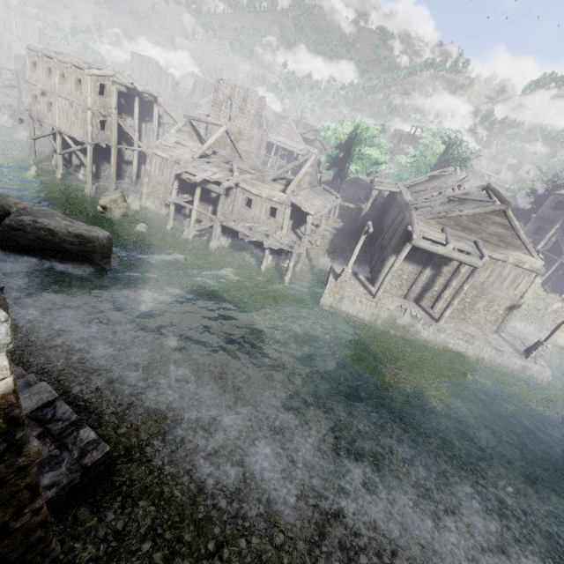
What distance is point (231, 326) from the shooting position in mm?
15828

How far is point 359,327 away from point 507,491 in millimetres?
10168

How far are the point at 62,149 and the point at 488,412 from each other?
40.8 m

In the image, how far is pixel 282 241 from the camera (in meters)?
22.6

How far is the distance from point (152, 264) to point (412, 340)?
1861cm

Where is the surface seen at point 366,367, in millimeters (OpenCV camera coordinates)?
(4731, 4780, 15852)

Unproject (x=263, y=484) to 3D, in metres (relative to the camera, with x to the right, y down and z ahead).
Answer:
(-0.56, 6.32, 8.81)

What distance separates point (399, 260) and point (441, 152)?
25.1 m

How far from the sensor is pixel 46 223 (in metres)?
14.3

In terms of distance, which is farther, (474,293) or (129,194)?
(129,194)

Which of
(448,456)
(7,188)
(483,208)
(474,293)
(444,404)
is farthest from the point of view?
(7,188)

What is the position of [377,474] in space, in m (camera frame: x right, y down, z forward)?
(3.51, 7.07, 10.36)

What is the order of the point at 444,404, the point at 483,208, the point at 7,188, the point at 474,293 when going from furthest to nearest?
the point at 7,188 → the point at 474,293 → the point at 483,208 → the point at 444,404

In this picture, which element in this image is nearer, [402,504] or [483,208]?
[402,504]

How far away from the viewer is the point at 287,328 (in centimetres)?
1709

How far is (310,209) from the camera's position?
22172mm

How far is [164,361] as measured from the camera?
40.1 feet

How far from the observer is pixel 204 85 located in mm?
63219

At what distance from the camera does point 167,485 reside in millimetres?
7848

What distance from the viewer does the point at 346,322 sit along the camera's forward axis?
19.2m

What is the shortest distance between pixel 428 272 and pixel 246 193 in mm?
15650

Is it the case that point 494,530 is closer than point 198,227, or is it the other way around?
point 494,530

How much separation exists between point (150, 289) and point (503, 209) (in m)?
22.3
